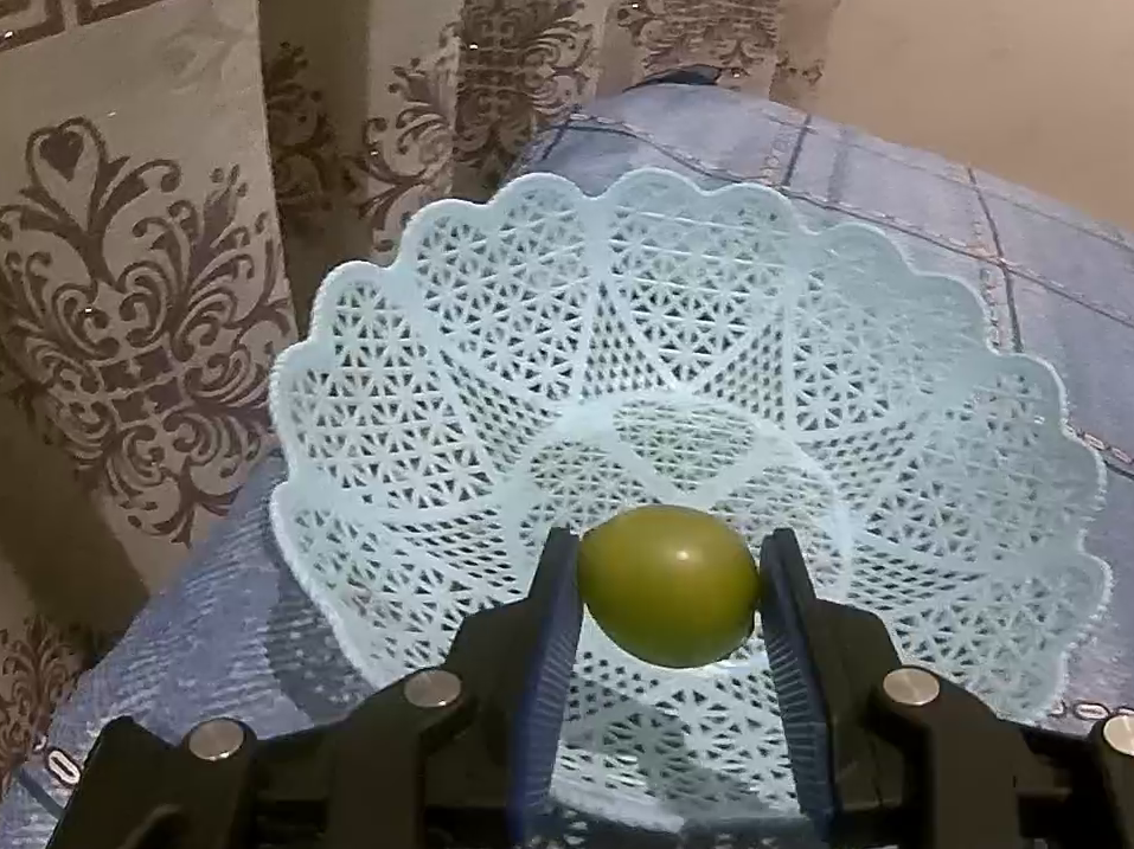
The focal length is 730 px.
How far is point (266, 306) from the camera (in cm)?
18.6
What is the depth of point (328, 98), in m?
0.234
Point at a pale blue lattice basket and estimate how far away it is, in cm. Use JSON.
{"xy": [558, 355], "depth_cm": 23.8}
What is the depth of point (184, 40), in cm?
12.3
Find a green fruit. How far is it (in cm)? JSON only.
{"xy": [671, 585], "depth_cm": 10.7}
